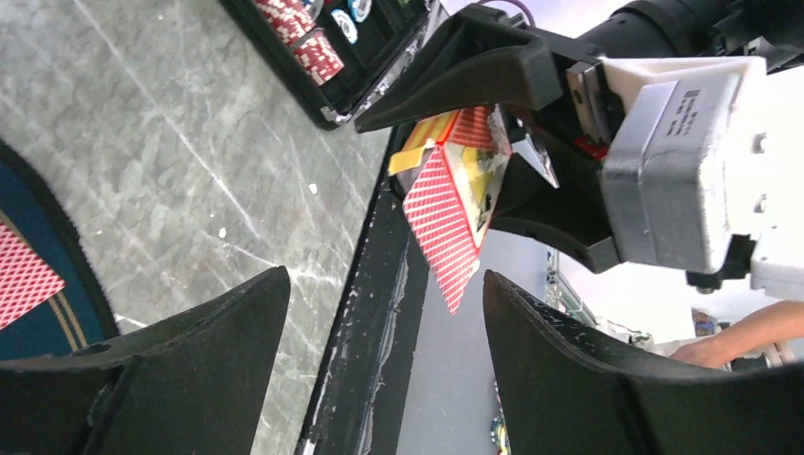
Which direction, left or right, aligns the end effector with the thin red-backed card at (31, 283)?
Left
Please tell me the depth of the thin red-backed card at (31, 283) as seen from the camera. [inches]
8.8 in
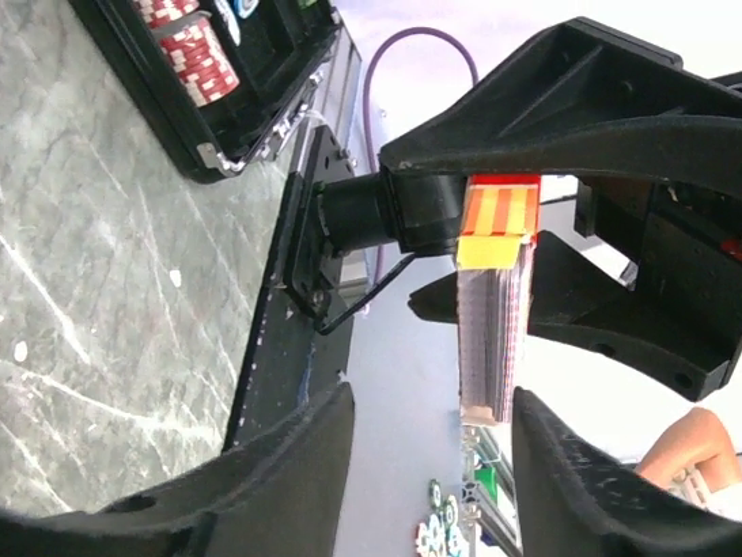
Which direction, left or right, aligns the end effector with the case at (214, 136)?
Left
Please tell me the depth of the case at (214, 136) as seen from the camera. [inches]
13.1 in
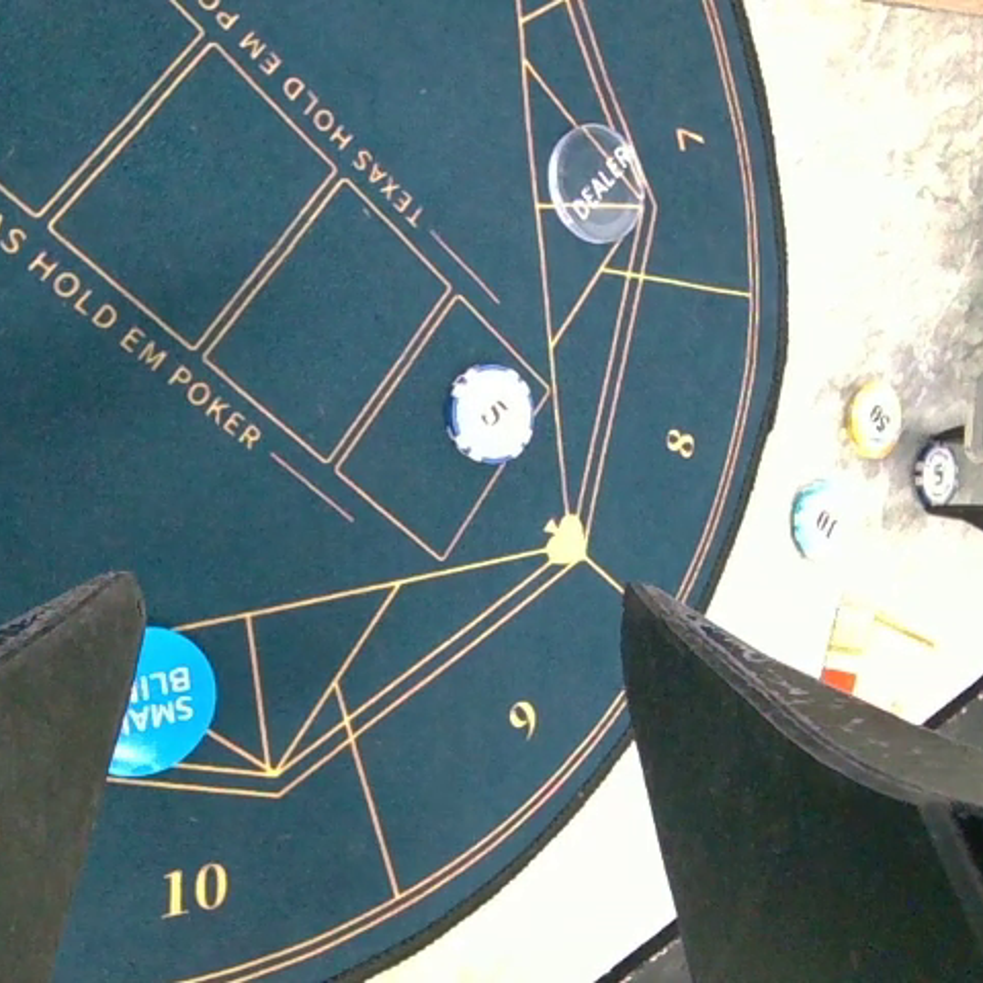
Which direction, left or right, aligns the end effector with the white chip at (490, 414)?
Right
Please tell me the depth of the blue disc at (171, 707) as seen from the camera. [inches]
11.7 in
